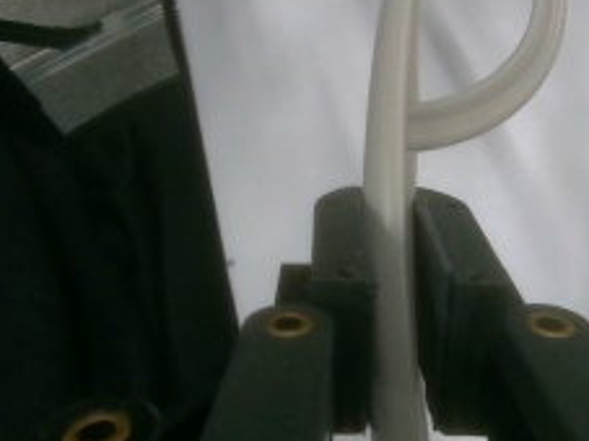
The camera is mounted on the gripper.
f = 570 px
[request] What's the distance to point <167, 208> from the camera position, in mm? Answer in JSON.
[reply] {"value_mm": 334}
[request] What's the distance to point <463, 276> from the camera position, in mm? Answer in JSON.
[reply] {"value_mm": 72}
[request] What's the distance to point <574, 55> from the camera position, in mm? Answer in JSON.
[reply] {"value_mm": 204}
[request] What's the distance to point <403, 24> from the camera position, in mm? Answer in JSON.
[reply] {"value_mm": 95}
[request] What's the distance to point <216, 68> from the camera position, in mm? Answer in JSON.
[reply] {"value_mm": 275}
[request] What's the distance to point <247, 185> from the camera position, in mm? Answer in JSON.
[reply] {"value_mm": 238}
